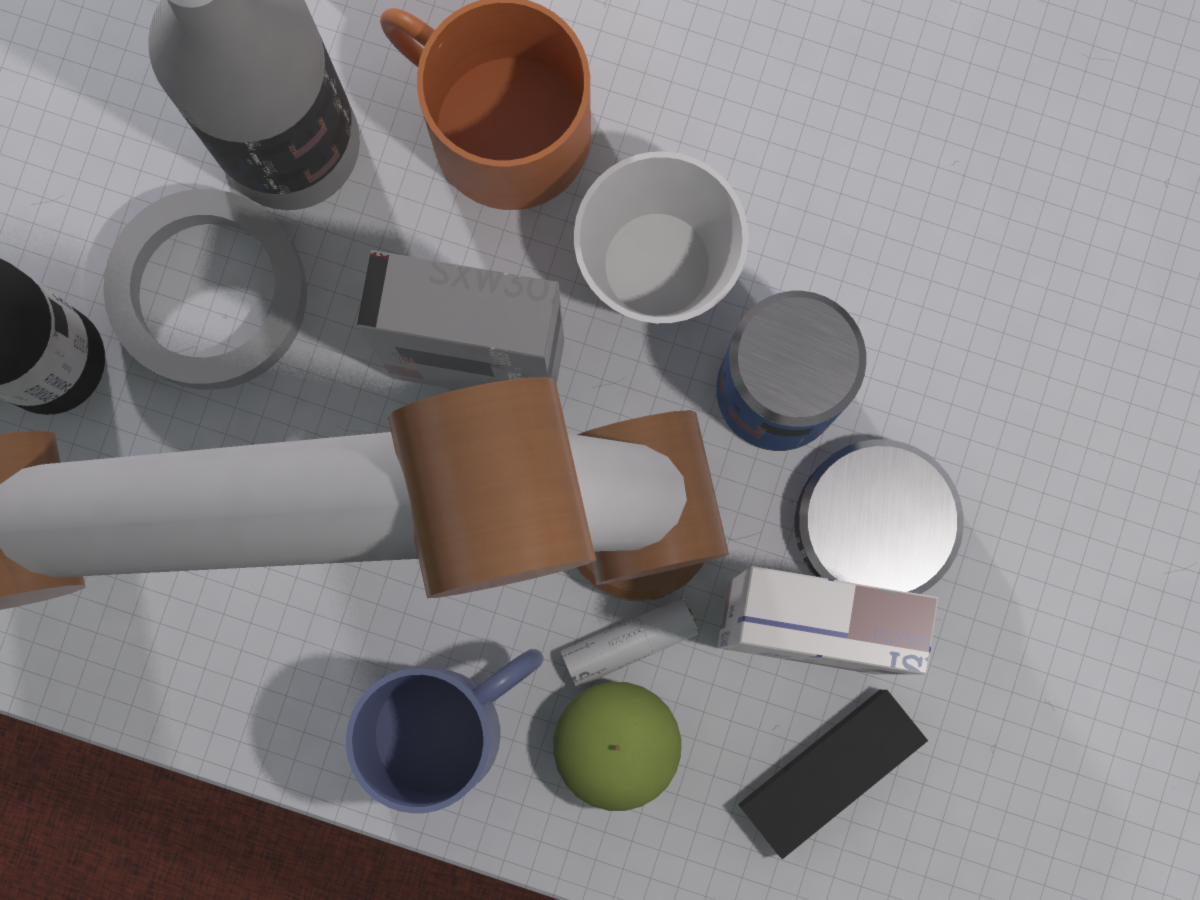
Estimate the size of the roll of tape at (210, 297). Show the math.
Physical span ≈ 10.7 cm
Endpoints: (143, 210), (266, 369)
Span in pixels = sqrt((266 - 143)^2 + (369 - 210)^2) = 201 px
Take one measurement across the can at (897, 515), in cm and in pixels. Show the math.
Physical span ≈ 8.6 cm
Endpoints: (798, 499), (963, 526)
Span in pixels = sqrt((963 - 798)^2 + (526 - 499)^2) = 167 px
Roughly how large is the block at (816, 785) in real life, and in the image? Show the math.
Physical span ≈ 9.6 cm
Endpoints: (760, 831), (906, 713)
Span in pixels = sqrt((906 - 760)^2 + (831 - 713)^2) = 188 px
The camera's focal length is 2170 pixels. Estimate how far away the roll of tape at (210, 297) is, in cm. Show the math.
Distance = focal length * physical span / span in pixels = 2170 * 10.7 / 201 = 115.5 cm
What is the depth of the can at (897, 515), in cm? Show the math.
Distance = focal length * physical span / span in pixels = 2170 * 8.6 / 167 = 111.7 cm
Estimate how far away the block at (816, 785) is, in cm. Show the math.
Distance = focal length * physical span / span in pixels = 2170 * 9.6 / 188 = 110.8 cm
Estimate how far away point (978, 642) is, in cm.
114.6
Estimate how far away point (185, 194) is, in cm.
114.6
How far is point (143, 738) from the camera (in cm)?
114.0
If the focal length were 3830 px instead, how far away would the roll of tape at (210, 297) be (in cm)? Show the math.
Distance = focal length * physical span / span in pixels = 3830 * 10.7 / 201 = 203.9 cm
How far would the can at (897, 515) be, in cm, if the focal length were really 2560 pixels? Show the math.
Distance = focal length * physical span / span in pixels = 2560 * 8.6 / 167 = 131.8 cm
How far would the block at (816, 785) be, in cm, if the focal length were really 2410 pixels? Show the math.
Distance = focal length * physical span / span in pixels = 2410 * 9.6 / 188 = 123.1 cm
